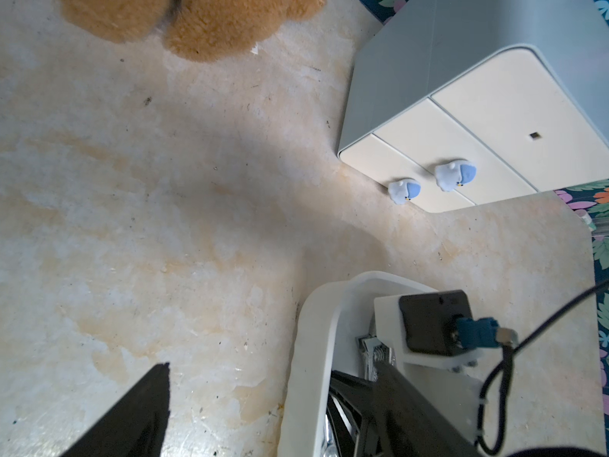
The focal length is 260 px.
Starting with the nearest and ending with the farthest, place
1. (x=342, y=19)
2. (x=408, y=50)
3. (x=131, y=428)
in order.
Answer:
(x=131, y=428) < (x=408, y=50) < (x=342, y=19)

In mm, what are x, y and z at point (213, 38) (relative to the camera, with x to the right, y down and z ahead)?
(-74, -143, 201)

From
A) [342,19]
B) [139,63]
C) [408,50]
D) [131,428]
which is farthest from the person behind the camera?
[342,19]

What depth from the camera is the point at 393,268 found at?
0.319m

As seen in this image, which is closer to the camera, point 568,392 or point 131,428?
point 131,428

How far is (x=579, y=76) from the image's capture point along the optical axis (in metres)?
0.188

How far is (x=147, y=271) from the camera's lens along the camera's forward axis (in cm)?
18.0

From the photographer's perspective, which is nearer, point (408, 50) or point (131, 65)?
point (131, 65)

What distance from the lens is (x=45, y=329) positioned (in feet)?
0.477

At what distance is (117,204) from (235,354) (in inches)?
5.57

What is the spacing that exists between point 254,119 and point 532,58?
195 mm

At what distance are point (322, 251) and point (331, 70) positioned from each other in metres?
0.199

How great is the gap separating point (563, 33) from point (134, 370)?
34.9cm

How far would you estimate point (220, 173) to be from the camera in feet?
0.719

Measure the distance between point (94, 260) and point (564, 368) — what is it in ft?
2.463

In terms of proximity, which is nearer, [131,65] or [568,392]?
[131,65]

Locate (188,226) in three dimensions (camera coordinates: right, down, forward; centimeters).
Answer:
(-9.4, -0.1, 19.9)

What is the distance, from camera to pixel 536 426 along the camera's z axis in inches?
17.54

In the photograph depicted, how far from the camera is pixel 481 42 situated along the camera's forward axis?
173mm

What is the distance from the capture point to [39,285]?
0.481 ft

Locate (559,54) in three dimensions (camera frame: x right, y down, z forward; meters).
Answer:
(0.153, -0.098, 0.174)

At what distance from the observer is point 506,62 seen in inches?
6.57

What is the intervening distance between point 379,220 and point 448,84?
0.154m
